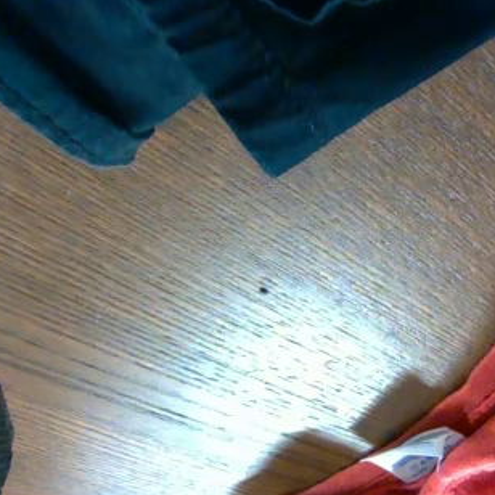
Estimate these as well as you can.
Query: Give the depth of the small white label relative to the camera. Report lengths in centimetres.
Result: 20.4 cm
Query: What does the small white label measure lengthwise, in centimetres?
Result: 3.3 cm
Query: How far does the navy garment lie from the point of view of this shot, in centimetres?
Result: 9.0 cm
